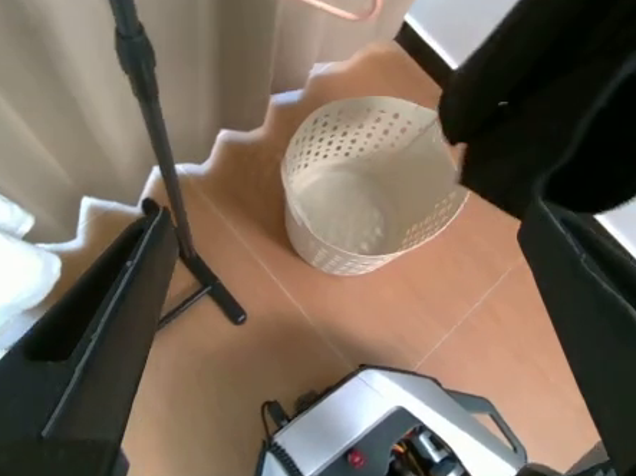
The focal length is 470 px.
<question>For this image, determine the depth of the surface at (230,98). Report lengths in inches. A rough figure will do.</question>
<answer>Roughly 46 inches from the viewpoint.</answer>
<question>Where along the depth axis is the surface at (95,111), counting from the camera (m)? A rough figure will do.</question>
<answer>I'd estimate 0.81 meters.</answer>
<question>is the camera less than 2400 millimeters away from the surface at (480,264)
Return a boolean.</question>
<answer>true</answer>
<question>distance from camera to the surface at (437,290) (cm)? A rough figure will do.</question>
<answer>Estimated at 133 centimeters.</answer>
